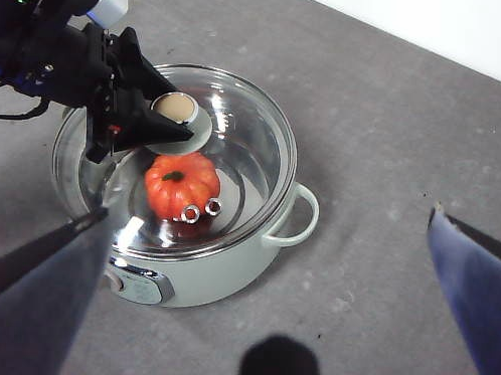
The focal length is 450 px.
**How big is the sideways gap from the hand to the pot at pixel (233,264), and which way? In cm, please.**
For the pot at pixel (233,264): 3.5cm left.

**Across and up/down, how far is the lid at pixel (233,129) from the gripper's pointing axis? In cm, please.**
The gripper should go 4.5cm left and 12.4cm down.

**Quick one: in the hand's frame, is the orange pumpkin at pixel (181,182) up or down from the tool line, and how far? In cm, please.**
It's 15.0cm down in the gripper's frame.

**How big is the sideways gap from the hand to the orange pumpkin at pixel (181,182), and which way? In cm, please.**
For the orange pumpkin at pixel (181,182): 9.4cm left.

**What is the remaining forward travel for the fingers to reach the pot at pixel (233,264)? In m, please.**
Estimated 0.241m.

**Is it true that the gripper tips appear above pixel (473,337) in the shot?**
Yes.

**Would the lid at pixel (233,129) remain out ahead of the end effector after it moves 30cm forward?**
yes

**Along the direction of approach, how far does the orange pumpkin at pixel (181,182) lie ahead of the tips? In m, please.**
About 0.310m along the axis.

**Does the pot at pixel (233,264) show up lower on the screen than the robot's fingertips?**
Yes.

